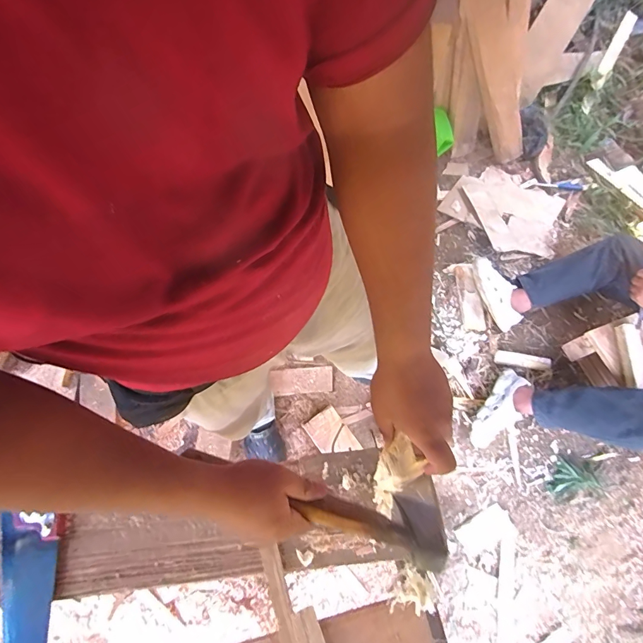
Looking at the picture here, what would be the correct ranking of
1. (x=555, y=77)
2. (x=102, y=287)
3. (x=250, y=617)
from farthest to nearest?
(x=555, y=77), (x=250, y=617), (x=102, y=287)

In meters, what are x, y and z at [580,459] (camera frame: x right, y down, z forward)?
(0.853, 0.454, 1.261)

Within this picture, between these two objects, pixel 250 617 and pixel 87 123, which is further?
pixel 250 617

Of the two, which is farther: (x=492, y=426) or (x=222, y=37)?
(x=492, y=426)

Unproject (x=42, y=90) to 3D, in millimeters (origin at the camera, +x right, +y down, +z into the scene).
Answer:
(-117, -97, 161)

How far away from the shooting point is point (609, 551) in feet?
3.98

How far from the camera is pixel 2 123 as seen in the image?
0.16 m

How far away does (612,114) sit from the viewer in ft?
5.56

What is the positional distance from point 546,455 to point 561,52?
71.92 inches

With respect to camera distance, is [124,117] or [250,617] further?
[250,617]

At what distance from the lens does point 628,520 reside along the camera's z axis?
1.21 m

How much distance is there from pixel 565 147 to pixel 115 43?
78.95 inches

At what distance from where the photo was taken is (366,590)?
1165mm

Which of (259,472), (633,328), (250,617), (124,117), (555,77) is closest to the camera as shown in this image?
(124,117)

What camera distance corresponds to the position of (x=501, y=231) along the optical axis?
5.077 ft

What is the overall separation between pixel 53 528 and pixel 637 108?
244.9 cm

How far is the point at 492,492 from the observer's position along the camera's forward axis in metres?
1.28

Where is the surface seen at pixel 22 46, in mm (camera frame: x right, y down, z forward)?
(-117, -107, 150)

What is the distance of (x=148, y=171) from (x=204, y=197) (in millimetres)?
39

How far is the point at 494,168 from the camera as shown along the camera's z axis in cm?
165.6

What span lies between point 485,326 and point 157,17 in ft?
4.65

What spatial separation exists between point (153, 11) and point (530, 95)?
2.11 metres

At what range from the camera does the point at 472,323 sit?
141.3 centimetres
